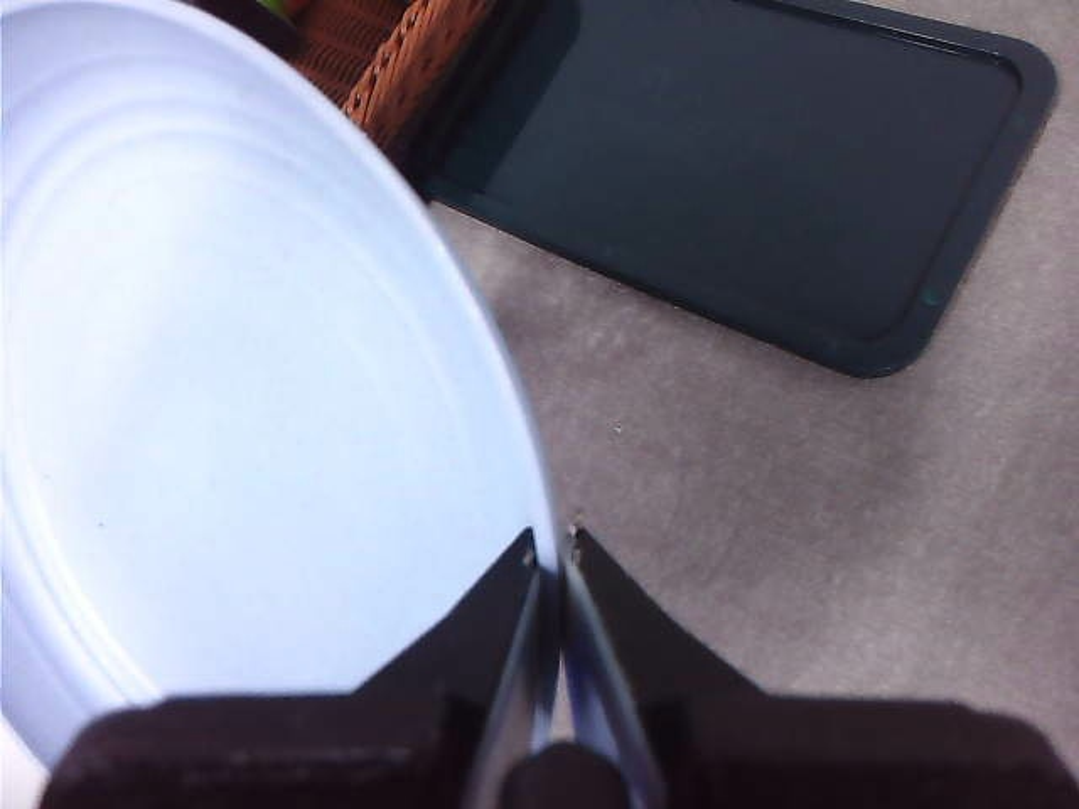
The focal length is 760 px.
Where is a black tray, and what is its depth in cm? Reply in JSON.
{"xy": [742, 152], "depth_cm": 35.1}
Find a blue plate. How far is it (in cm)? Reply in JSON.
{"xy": [238, 388], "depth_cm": 16.8}
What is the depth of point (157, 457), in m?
0.181
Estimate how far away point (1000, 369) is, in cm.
29.9
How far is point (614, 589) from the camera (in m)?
0.105
